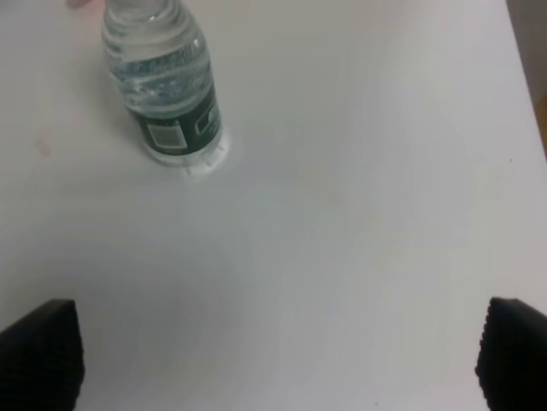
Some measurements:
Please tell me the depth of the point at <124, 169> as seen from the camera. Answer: Roughly 39 centimetres
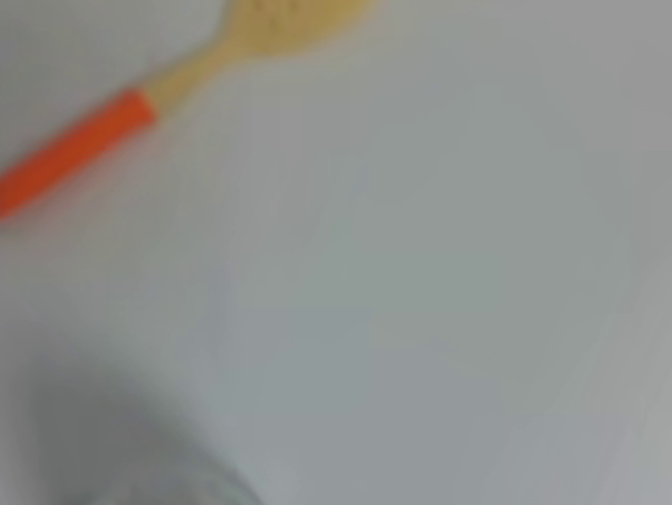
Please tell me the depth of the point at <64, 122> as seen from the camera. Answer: Roughly 50 centimetres
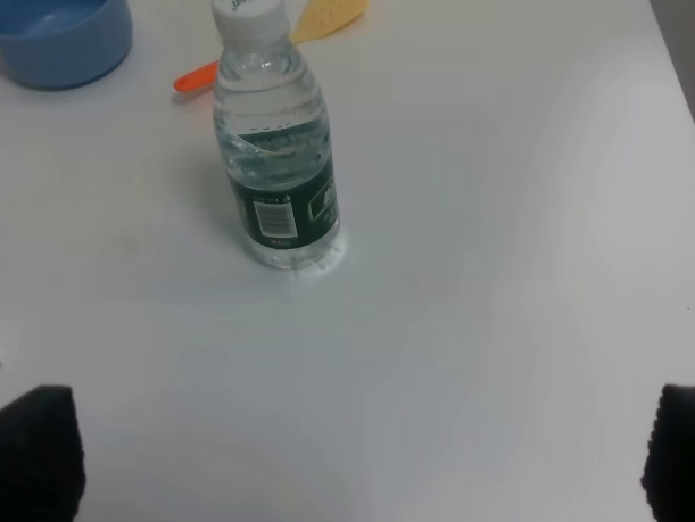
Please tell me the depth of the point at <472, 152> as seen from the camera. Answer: Roughly 48 centimetres
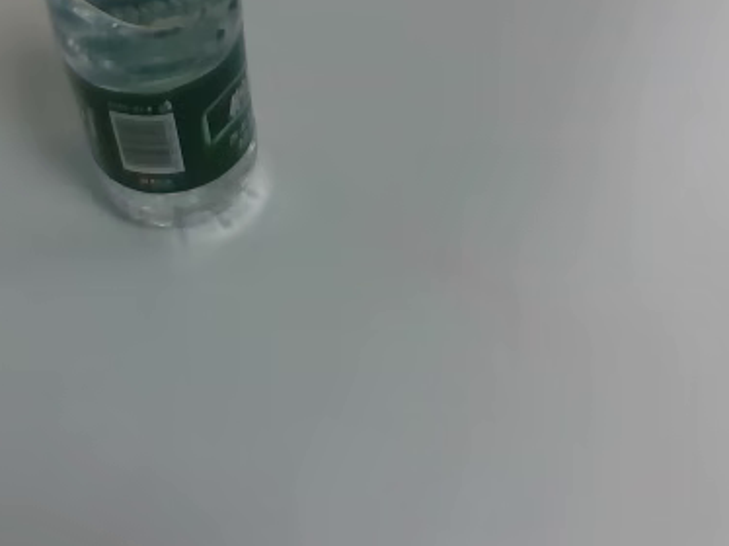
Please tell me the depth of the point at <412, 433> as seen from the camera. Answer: Roughly 39 centimetres
